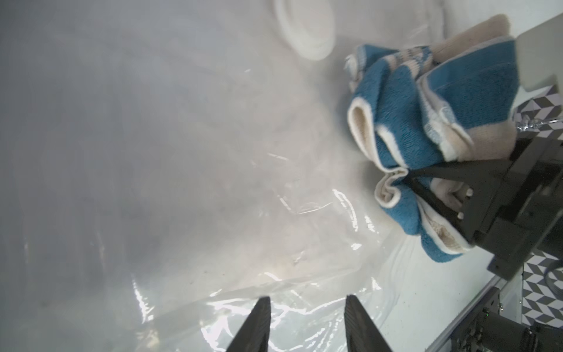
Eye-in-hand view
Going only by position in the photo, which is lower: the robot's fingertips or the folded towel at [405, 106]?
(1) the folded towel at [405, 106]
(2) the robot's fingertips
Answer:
2
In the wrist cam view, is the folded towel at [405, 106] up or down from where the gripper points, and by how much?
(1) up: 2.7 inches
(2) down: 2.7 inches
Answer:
1
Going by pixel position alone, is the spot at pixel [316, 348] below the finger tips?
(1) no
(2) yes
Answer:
2
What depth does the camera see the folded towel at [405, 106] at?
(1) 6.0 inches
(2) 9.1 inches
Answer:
1
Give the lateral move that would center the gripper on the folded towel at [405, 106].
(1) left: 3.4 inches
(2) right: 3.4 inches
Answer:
2
